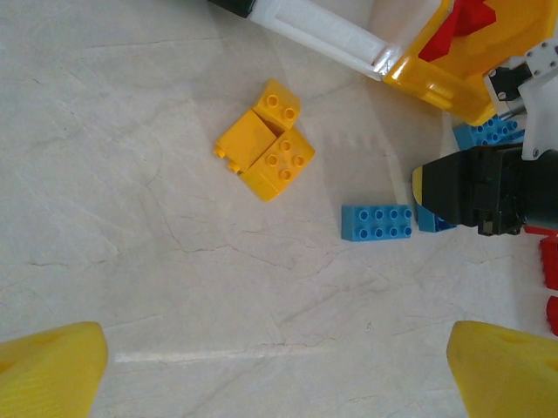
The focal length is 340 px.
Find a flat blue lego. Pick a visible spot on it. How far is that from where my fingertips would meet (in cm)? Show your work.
Where the fingertips would meet: pixel (276, 339), depth ~ 9.3 cm
Flat blue lego: pixel (377, 221), depth ~ 30.5 cm
Forward = object depth - fingertip depth = 30.5 - 9.3 = 21.2 cm
Right of the fingertips ~ 9.1 cm
Down from the fingertips ~ -2.5 cm
Straight-line distance = sqrt(forward**2 + right**2 + down**2) = sqrt(21.2**2 + 9.1**2 + (-2.5)**2) = 23.2 cm
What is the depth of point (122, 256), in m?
0.251
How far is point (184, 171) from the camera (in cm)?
26.4
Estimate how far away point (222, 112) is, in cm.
27.1
